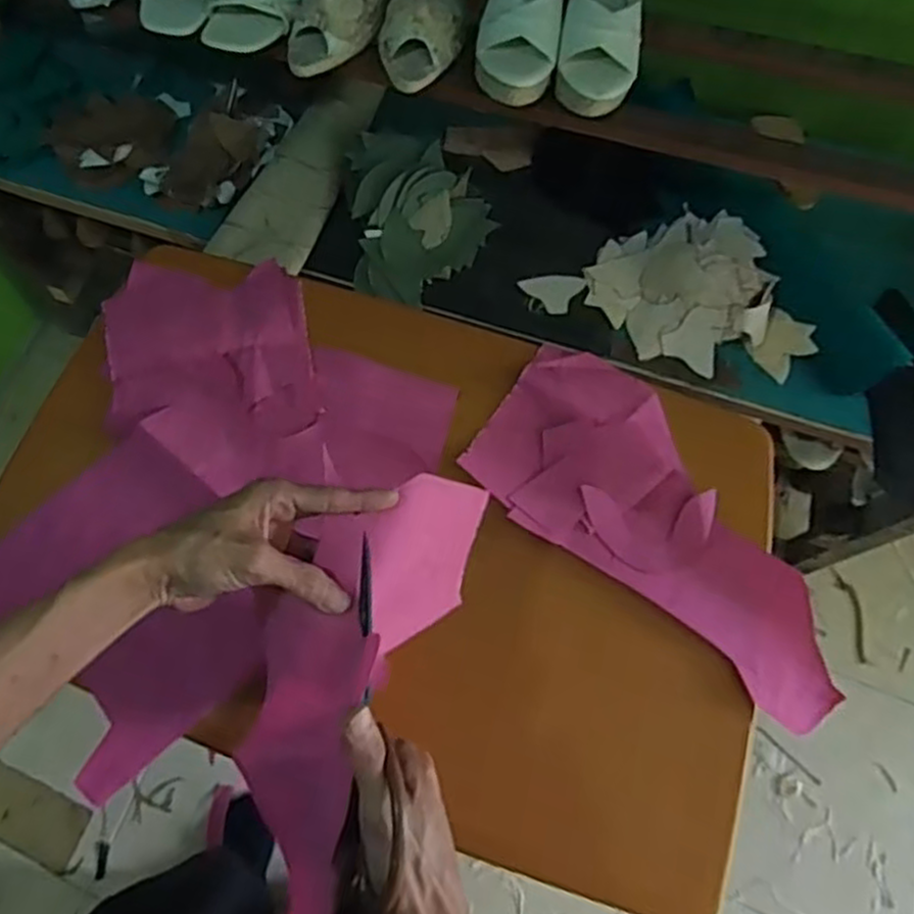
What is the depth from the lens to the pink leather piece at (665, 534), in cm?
75.3
